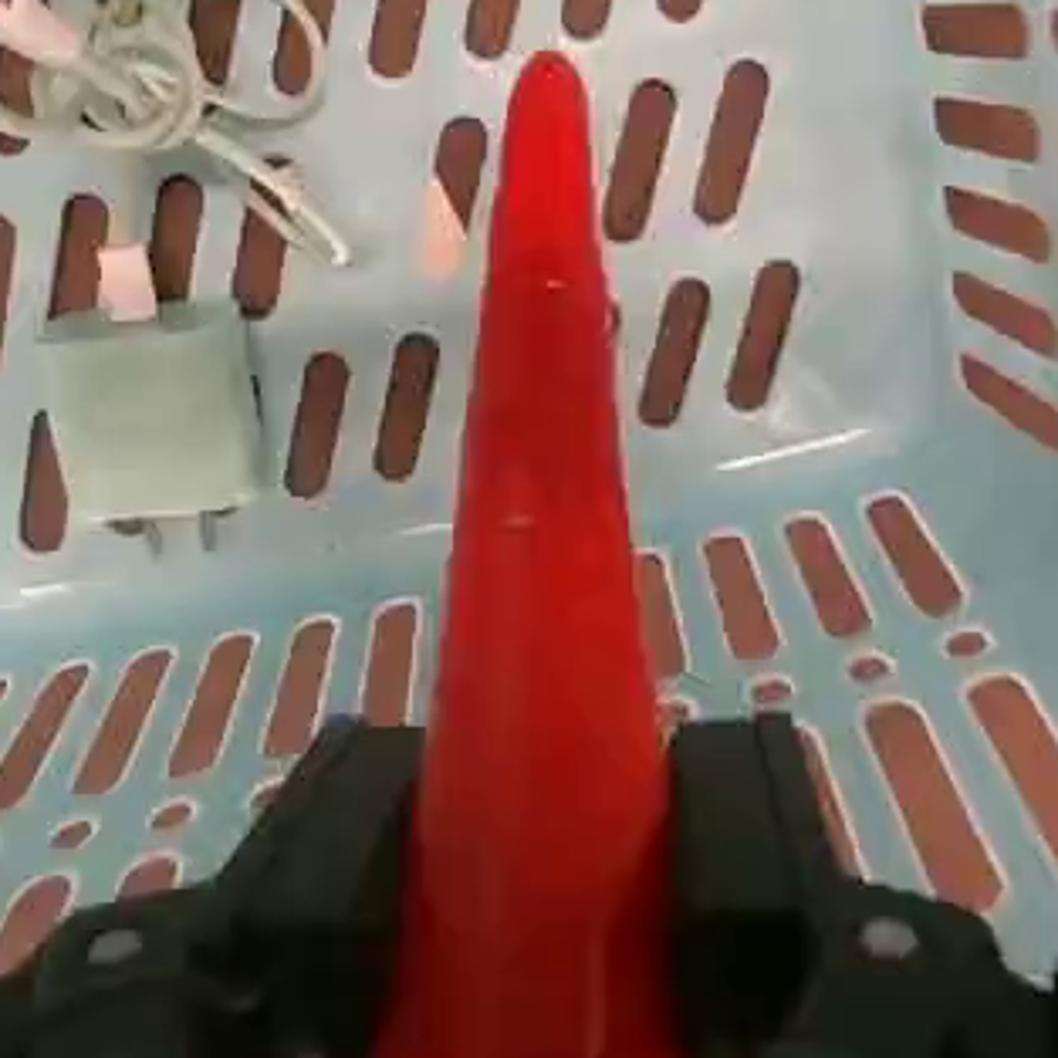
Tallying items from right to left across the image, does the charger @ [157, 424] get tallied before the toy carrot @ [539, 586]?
no
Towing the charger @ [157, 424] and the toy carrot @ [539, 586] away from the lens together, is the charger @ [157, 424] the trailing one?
no
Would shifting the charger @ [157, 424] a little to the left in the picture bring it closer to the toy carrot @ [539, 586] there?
no
